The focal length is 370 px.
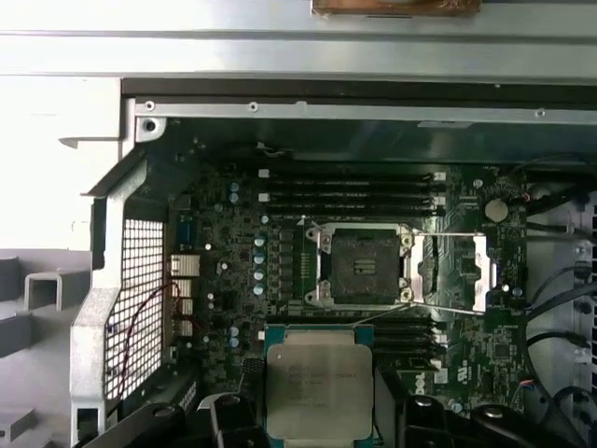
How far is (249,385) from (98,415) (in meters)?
0.096

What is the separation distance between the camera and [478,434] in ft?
0.344

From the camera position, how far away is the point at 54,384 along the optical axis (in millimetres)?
337

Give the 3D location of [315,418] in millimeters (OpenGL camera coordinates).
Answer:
(8, -77, -148)

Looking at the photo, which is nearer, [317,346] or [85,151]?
[317,346]

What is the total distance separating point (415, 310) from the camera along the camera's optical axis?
1.056ft

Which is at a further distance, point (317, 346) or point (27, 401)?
point (27, 401)

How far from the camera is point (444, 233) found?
0.982 feet

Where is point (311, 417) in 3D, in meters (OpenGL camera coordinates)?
(0.006, -0.076, -0.148)

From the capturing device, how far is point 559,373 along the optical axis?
1.097ft

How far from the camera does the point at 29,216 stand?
0.347 m

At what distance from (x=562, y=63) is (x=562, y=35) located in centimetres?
2.6

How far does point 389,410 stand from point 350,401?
0.032m

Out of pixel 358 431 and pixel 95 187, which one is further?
pixel 95 187

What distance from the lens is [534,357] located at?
33.5 cm

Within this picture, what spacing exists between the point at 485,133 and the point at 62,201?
35.7 centimetres

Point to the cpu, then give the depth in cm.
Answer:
(319, 390), 14.9 cm

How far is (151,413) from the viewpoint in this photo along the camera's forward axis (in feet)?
0.330
